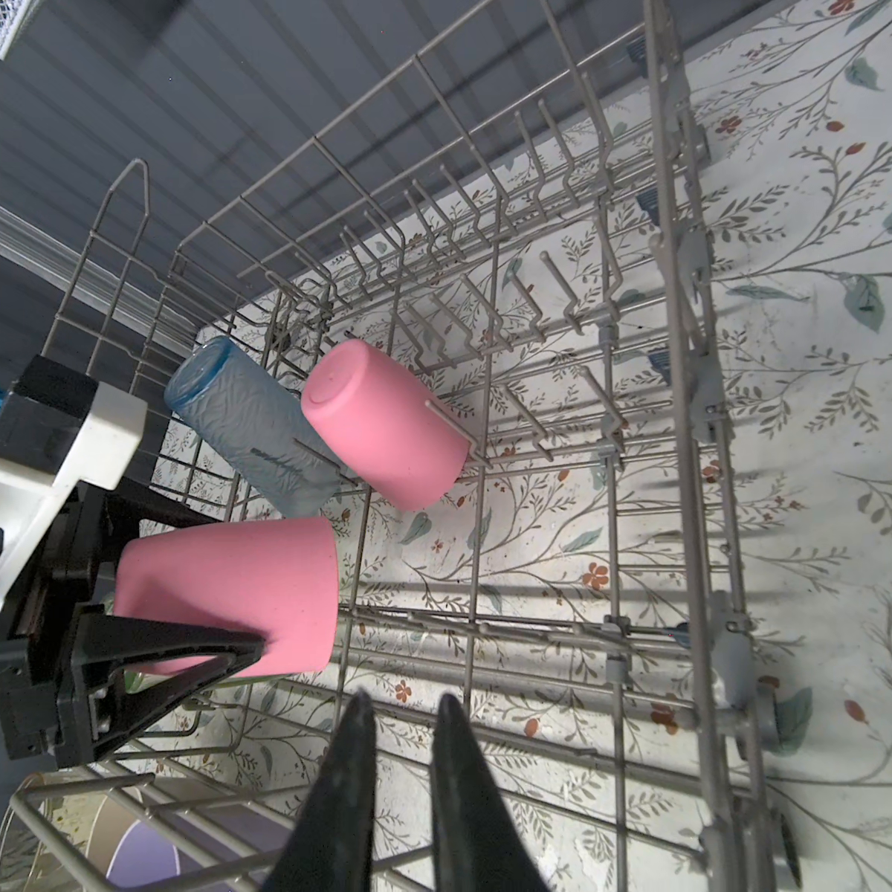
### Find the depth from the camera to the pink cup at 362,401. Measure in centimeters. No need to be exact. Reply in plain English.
I'd say 30cm.

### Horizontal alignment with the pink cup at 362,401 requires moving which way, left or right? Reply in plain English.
The answer is left.

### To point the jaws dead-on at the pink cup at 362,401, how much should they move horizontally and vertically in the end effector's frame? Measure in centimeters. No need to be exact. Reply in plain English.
It's 2cm to the left and 3cm down in the gripper's frame.

